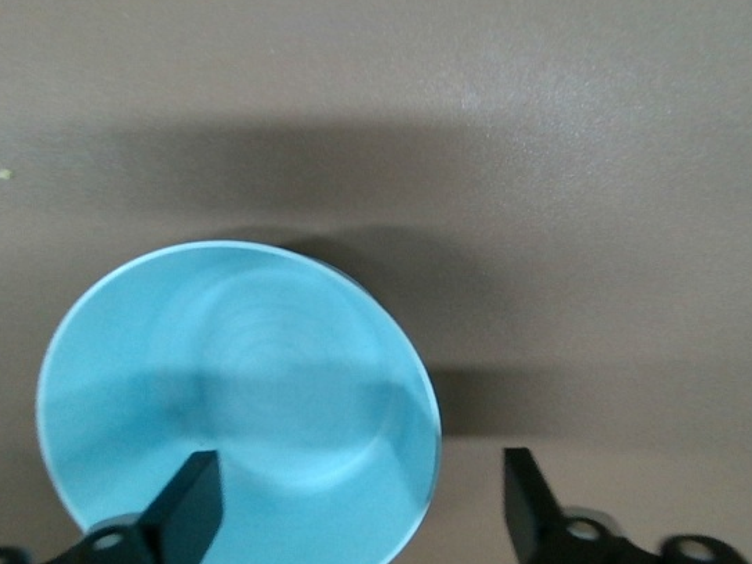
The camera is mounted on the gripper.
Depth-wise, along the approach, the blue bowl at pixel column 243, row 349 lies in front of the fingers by 4 centimetres.
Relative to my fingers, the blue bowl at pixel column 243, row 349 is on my left.
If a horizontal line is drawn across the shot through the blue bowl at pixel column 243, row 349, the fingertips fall below it.
